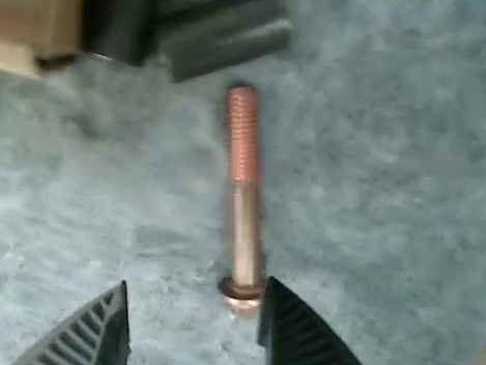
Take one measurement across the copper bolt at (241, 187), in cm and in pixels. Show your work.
True size ≈ 8.5 cm
Endpoints: (241, 85), (241, 309)
Size in the image = 309 - 85 = 224 px
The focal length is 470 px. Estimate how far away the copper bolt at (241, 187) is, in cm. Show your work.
Depth = focal length * true size / size in the image = 470 * 8.5 / 224 = 17.8 cm
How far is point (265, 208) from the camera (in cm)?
18.1
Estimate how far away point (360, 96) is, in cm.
16.3
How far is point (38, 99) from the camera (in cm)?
16.9
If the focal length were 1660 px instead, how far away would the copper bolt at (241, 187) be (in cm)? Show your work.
Depth = focal length * true size / size in the image = 1660 * 8.5 / 224 = 63.0 cm
